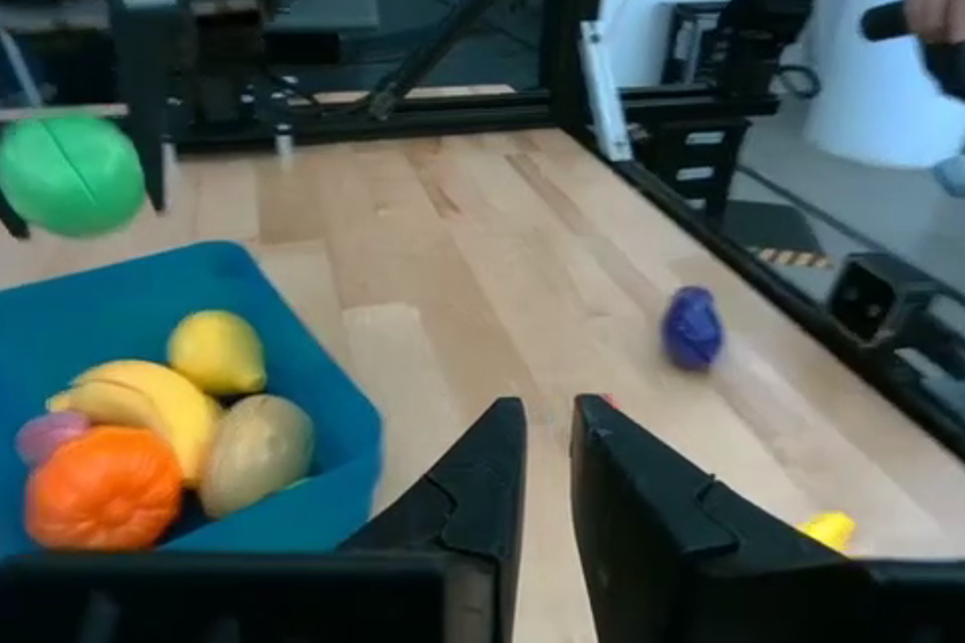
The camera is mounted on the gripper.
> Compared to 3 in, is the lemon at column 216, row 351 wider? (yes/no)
no
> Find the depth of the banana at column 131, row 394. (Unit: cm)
approx. 28.7 cm
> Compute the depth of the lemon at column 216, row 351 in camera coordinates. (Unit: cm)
approx. 30.7 cm
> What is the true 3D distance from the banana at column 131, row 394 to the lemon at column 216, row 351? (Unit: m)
approx. 0.040 m
